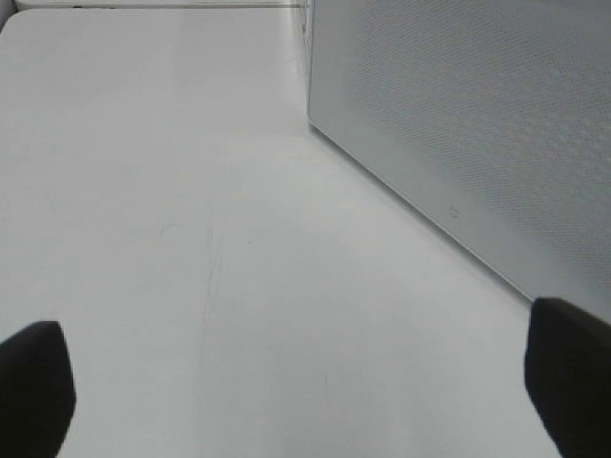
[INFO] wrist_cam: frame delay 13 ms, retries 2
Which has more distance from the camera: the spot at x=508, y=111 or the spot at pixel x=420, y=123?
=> the spot at pixel x=420, y=123
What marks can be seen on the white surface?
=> It has a few thin, faint lines that look like scratches.
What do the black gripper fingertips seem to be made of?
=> Rubber or soft plastic
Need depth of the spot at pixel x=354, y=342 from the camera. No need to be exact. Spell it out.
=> four hundred three millimetres
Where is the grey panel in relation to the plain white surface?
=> The grey panel is next to the white surface, on its upper right side.
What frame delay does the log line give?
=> 13 ms
